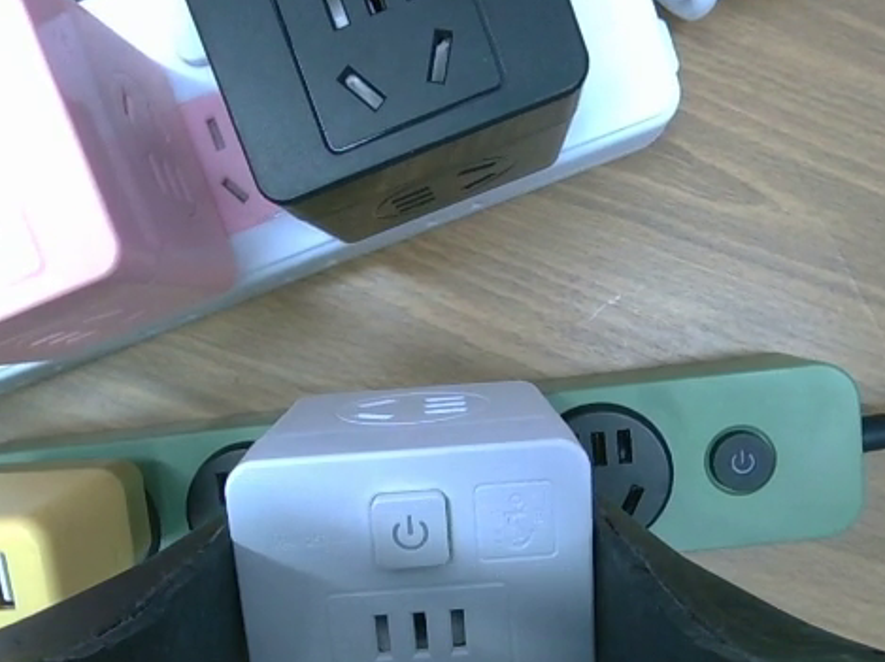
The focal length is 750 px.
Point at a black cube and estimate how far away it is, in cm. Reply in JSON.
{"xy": [389, 55], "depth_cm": 11.9}
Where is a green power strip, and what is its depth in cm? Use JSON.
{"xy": [748, 459], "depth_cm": 18.9}
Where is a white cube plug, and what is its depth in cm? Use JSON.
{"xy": [417, 602], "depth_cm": 11.9}
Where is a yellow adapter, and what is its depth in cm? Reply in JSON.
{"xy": [0, 546], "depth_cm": 14.4}
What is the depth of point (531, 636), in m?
0.121
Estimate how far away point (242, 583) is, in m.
0.119
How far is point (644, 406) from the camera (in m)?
0.190
